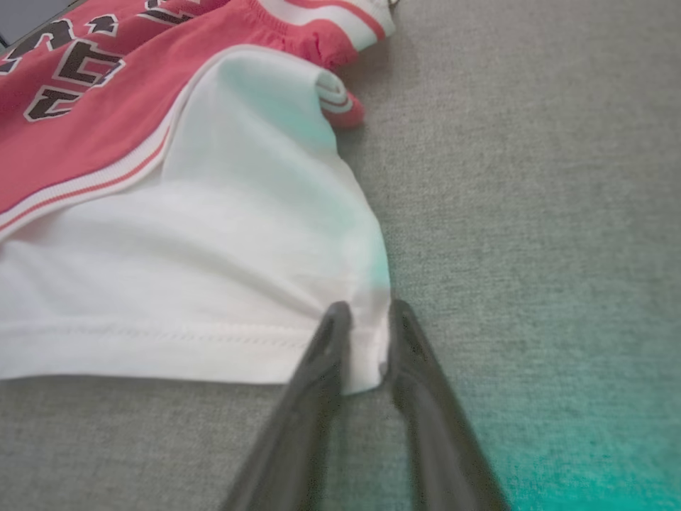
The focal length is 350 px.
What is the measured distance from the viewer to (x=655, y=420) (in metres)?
0.065

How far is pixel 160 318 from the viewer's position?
10.7 cm

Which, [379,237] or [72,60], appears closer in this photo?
[379,237]

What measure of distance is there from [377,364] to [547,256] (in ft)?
0.175

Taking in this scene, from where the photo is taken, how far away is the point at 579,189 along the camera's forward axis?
9.7 centimetres

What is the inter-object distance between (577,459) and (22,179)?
220 mm

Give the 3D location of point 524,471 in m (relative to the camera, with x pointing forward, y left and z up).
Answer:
(0.067, -0.039, -0.045)

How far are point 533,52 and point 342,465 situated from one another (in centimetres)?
16.1

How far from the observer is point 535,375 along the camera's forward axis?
0.248 feet

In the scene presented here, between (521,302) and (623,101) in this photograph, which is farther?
(623,101)

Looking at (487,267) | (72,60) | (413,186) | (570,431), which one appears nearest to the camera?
(570,431)

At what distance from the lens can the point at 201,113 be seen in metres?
0.125

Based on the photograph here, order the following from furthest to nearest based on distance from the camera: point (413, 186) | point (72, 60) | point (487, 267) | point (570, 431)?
point (72, 60)
point (413, 186)
point (487, 267)
point (570, 431)

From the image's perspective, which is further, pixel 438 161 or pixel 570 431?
pixel 438 161

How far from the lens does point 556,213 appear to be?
0.095 metres

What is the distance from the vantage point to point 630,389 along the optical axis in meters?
0.069

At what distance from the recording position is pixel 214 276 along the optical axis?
110 millimetres

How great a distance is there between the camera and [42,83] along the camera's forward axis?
20.6 centimetres

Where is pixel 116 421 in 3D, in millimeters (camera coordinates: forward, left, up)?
(98, 63, -47)

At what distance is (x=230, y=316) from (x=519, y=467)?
82mm

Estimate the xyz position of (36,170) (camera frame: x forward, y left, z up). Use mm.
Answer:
(159, 132, 37)

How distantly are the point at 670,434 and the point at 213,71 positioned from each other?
0.156 metres

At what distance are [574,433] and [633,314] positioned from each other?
32 millimetres
